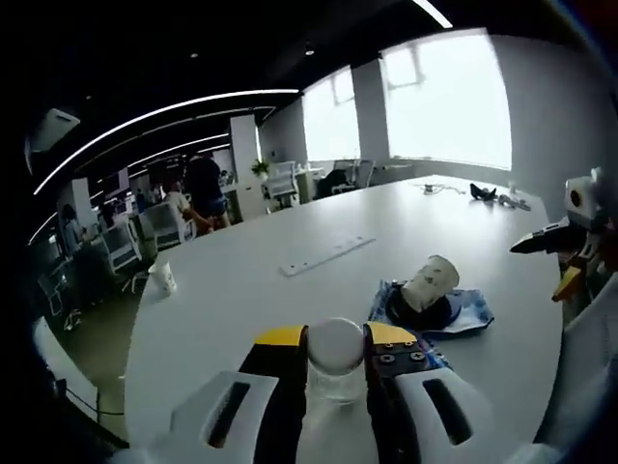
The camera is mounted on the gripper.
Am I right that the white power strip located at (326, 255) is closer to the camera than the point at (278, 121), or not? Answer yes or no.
yes
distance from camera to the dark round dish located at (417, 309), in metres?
Approximately 0.278 m.
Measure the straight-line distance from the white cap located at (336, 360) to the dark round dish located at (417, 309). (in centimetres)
Close to 23.5 cm.
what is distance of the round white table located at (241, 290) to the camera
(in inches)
Approximately 17.1 in.
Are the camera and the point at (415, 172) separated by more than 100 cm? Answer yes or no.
yes
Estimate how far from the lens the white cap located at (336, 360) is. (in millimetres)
Close to 90 mm.
